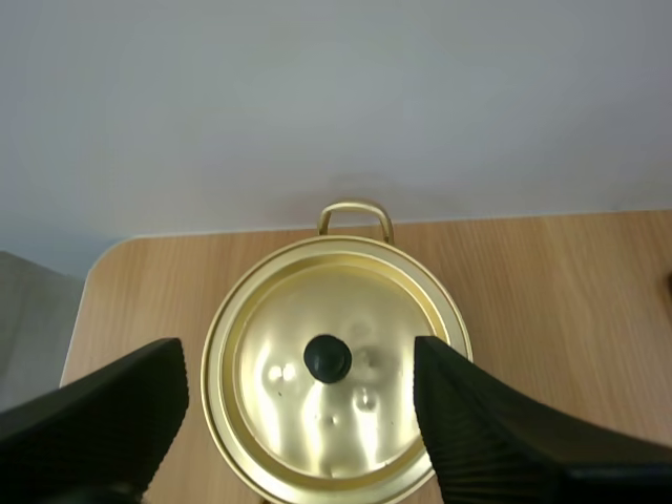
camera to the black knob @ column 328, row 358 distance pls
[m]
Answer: 0.231
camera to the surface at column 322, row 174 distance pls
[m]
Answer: 0.299
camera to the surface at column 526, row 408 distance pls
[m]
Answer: 0.072
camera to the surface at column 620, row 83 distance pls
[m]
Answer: 0.214
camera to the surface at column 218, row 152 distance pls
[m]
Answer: 0.273
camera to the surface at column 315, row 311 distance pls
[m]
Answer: 0.271
